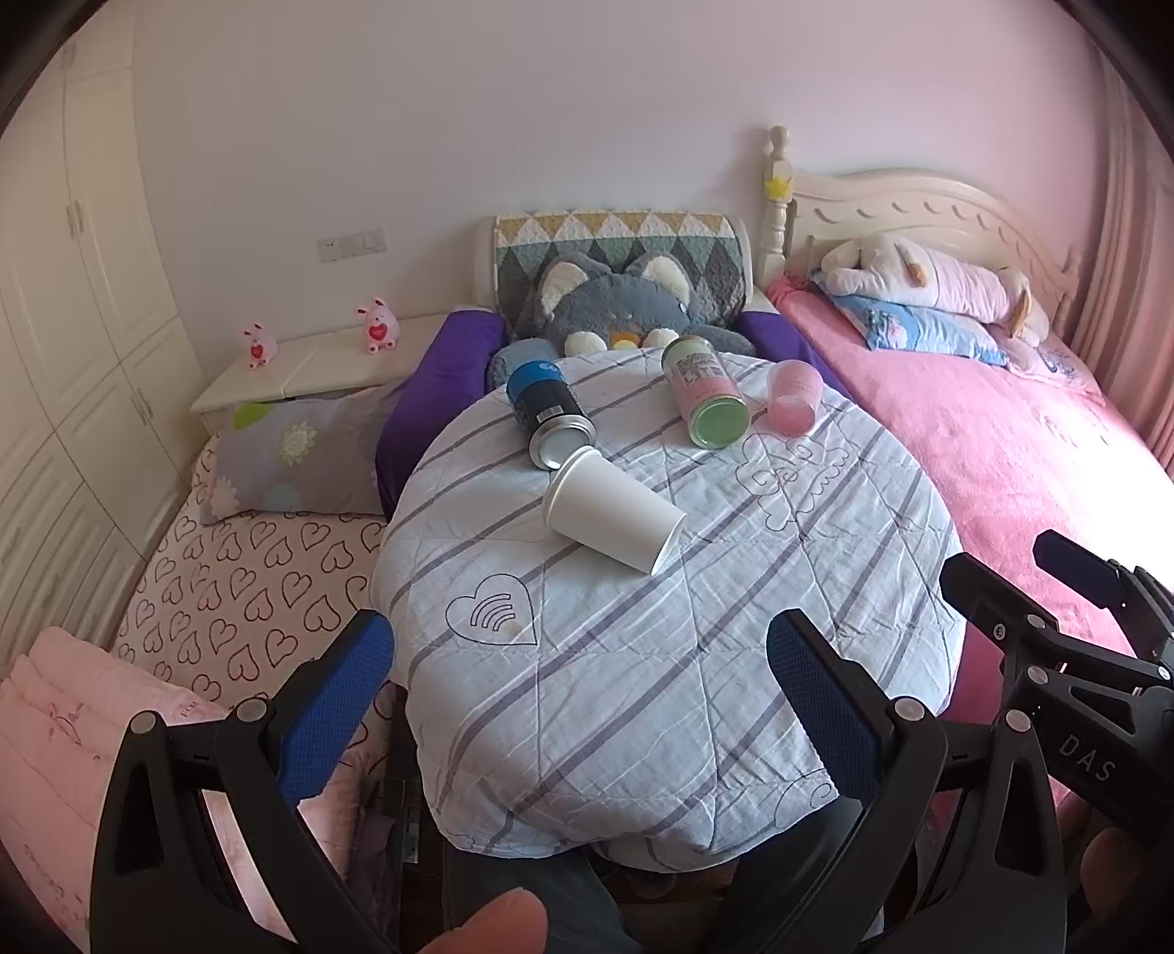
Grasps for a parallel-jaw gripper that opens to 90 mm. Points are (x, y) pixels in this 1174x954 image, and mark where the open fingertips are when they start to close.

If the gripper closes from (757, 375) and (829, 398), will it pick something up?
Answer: Yes

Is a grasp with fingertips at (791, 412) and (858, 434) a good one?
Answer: No

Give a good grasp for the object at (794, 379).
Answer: [[757, 389], [828, 407]]

